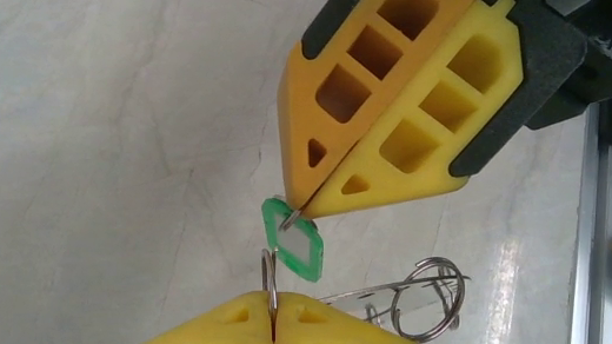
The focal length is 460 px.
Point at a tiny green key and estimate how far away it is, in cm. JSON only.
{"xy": [298, 245], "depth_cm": 12.1}
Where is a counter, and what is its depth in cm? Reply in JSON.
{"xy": [77, 96], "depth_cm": 39.5}
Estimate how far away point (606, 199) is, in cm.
34.0
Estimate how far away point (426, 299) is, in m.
0.31
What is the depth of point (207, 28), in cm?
43.0
